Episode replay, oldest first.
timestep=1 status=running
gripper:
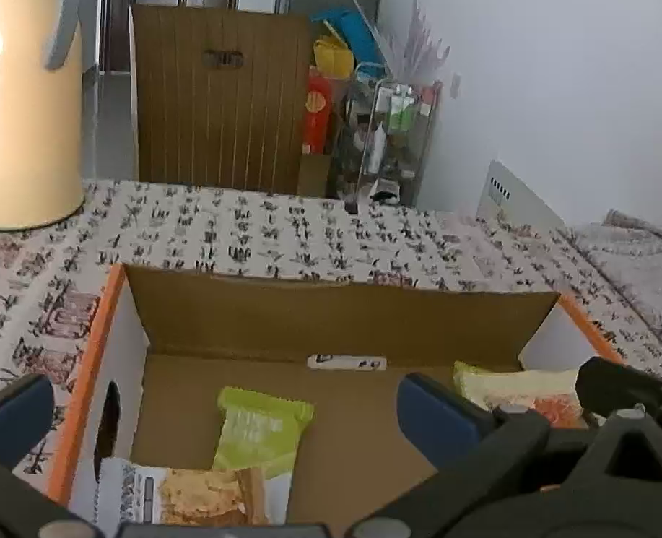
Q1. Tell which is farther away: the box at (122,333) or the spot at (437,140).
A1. The spot at (437,140).

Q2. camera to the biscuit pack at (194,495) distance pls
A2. About 0.210 metres.

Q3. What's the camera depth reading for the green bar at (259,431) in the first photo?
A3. About 0.289 metres.

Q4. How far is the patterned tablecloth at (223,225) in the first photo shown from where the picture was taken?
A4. About 0.542 metres.

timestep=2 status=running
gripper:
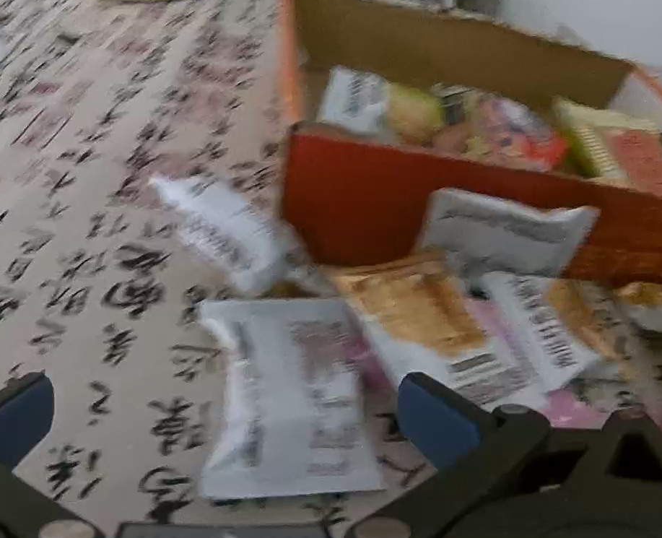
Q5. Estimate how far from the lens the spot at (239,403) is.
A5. About 0.182 metres.

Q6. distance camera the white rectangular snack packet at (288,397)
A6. About 0.180 metres.

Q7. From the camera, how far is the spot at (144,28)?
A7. About 0.436 metres.

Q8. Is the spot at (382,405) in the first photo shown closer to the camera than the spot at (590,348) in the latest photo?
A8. No.

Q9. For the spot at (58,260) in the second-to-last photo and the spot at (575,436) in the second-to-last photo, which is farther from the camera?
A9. The spot at (58,260) in the second-to-last photo.

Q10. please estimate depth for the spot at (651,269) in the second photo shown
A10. About 0.272 metres.

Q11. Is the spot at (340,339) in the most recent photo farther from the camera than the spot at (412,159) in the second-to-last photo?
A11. No.

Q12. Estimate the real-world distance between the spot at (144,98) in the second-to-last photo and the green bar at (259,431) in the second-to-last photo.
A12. About 0.895 metres.

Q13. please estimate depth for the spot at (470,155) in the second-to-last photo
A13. About 1.743 metres.

